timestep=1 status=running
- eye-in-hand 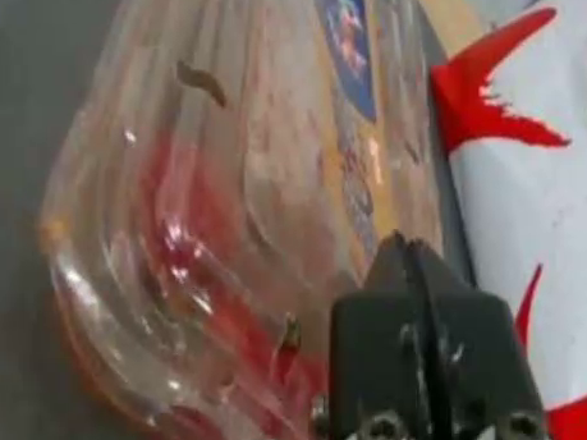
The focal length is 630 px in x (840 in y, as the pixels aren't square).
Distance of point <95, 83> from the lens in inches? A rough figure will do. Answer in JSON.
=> {"value_in": 5}
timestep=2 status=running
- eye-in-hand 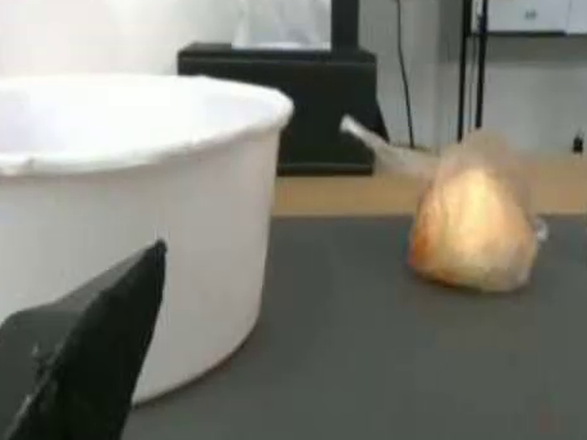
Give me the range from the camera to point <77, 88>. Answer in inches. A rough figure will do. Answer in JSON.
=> {"value_in": 17}
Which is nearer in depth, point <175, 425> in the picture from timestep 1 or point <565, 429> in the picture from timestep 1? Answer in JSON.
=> {"value": "point <175, 425> in the picture from timestep 1"}
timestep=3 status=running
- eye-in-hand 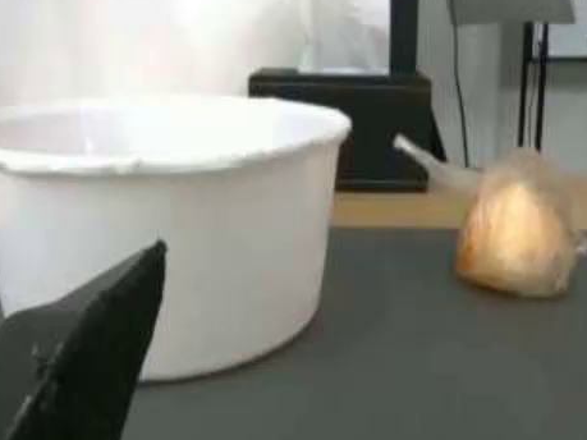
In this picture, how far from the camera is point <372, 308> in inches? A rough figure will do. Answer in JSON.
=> {"value_in": 15}
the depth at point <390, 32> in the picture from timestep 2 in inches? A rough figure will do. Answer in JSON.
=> {"value_in": 114}
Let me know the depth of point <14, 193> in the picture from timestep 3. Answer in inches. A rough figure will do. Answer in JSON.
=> {"value_in": 11}
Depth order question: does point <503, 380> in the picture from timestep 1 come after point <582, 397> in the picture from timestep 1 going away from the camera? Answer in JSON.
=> {"value": false}
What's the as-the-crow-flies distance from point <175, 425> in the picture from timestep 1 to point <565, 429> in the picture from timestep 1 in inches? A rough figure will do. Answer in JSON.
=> {"value_in": 7}
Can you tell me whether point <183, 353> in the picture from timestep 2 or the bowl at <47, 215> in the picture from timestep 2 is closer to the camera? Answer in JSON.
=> {"value": "bowl at <47, 215> in the picture from timestep 2"}
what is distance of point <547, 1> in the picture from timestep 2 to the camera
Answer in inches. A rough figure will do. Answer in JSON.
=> {"value_in": 111}
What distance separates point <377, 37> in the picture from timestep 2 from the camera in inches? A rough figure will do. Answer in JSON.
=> {"value_in": 114}
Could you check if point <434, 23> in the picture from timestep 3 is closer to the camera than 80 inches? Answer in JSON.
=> {"value": false}
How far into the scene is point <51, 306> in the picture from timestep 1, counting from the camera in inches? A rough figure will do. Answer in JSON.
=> {"value_in": 5}
